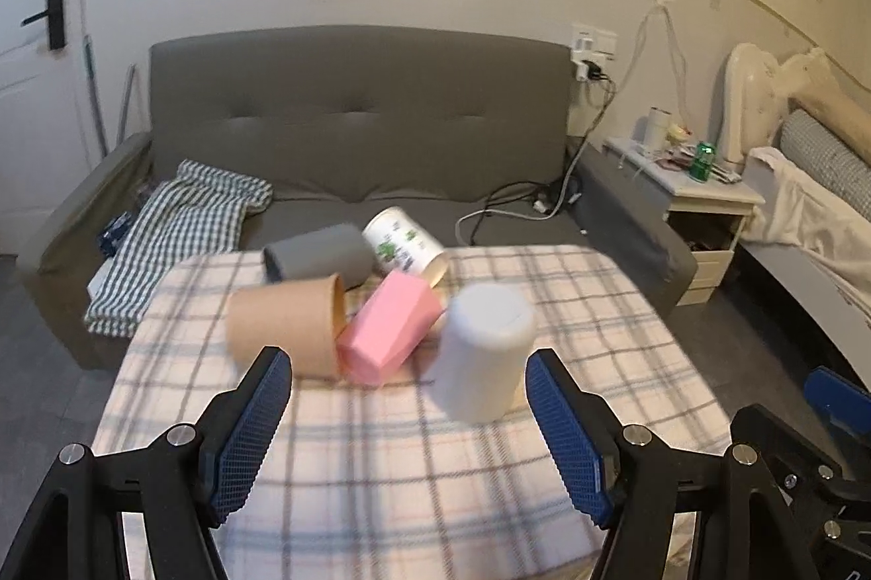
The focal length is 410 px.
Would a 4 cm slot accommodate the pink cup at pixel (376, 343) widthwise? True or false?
false

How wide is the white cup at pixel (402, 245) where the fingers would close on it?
approximately 6.2 cm

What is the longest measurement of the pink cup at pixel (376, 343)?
approximately 10.8 cm

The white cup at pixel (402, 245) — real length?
approximately 9.9 cm

